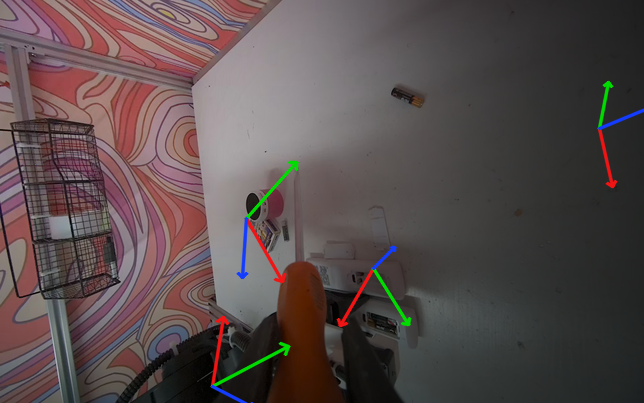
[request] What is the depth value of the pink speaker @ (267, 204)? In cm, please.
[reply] 45.6
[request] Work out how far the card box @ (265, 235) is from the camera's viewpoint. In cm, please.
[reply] 51.6
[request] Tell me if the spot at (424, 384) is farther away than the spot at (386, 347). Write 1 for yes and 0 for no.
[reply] 1
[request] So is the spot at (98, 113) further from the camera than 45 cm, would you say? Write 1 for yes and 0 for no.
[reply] 1
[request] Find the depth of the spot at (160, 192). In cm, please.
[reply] 73.5
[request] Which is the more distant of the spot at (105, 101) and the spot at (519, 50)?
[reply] spot at (105, 101)
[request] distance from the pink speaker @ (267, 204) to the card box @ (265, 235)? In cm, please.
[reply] 9.1
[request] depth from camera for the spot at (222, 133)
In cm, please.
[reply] 63.8
